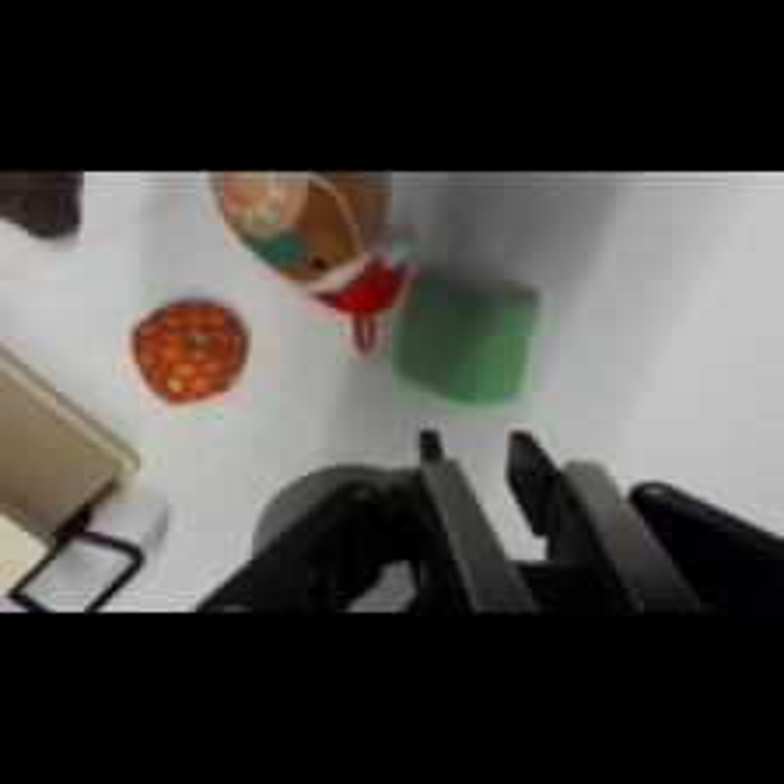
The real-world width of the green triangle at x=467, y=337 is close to 9.1 cm.
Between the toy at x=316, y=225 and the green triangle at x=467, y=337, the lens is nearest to the toy.
